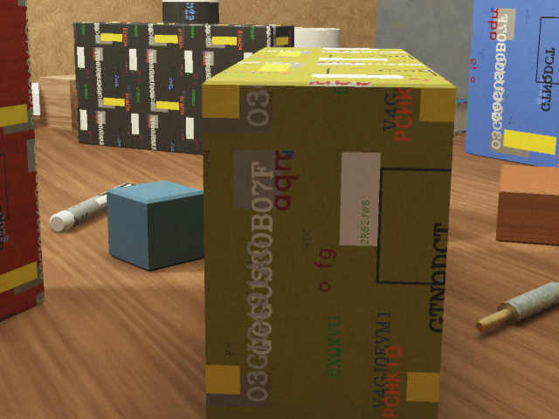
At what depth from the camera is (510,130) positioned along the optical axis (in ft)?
2.06

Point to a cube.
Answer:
[155,224]

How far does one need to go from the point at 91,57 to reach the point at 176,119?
9.1 centimetres

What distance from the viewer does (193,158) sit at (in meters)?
0.64

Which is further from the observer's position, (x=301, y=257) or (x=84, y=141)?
(x=84, y=141)

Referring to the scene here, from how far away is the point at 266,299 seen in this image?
0.712ft

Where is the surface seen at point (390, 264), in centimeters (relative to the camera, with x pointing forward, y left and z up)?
(21.3, -2.8, -1.4)

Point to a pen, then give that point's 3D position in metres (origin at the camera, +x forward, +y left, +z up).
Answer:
(80, 212), at (0.438, 0.103, -0.002)

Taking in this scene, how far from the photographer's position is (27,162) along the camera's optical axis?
1.014ft

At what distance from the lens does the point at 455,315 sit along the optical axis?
1.040ft

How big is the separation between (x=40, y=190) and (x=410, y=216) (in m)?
0.36

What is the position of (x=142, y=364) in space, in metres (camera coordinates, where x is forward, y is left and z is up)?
(0.272, 0.044, -0.050)

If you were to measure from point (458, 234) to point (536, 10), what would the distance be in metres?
0.24

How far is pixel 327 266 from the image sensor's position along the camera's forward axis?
0.21 meters

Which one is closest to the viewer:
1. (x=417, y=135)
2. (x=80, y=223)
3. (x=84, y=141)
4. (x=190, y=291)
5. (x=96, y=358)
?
(x=417, y=135)

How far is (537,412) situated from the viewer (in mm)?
242

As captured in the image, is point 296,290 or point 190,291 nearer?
point 296,290

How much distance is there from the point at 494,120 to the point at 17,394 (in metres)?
0.47

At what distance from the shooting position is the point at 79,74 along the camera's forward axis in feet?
2.24
